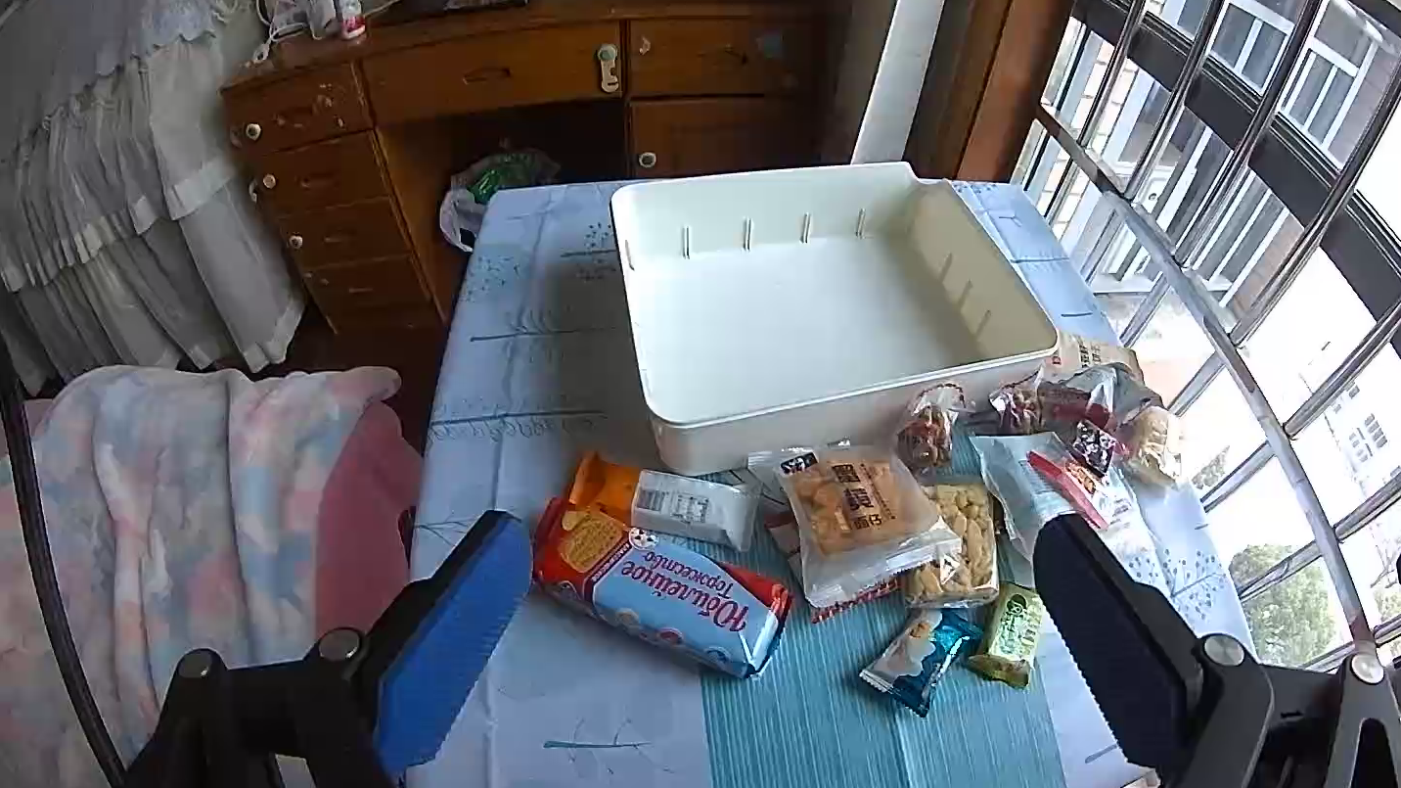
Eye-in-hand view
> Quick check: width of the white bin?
~0.333 m
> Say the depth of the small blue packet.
~0.351 m
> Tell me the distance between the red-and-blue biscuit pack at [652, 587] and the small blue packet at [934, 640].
~0.185 m
